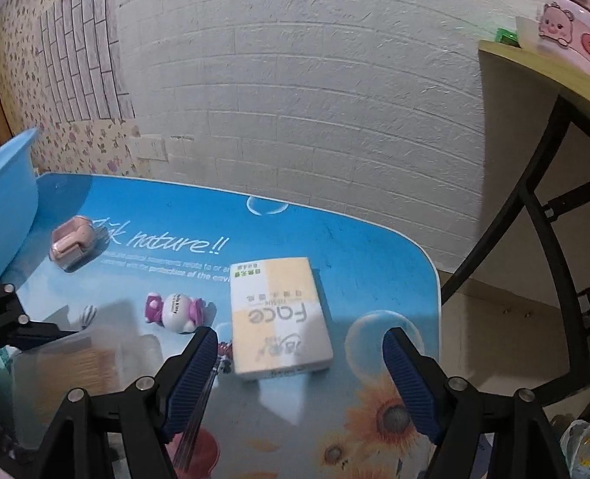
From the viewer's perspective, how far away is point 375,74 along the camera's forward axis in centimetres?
44.3

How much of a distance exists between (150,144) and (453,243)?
39.83 inches

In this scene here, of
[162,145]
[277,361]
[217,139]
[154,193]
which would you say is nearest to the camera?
[277,361]

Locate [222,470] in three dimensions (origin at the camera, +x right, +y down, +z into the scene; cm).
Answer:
(-3.6, 10.9, 8.6)

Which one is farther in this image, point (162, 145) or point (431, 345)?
point (162, 145)

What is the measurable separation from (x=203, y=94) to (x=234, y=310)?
653 mm

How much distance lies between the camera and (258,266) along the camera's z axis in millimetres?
144

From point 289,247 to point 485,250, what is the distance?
0.56 metres

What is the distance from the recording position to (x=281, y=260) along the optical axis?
0.486ft

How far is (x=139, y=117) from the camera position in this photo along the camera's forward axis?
0.69 meters

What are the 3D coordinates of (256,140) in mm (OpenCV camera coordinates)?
(-99, -260, 650)

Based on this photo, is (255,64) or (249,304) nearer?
(249,304)

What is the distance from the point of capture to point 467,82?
1.227 feet

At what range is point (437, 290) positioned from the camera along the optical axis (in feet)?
0.54

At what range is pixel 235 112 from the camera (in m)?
0.61

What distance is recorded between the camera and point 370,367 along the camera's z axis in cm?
12.8

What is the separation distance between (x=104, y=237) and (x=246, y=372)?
0.17 meters
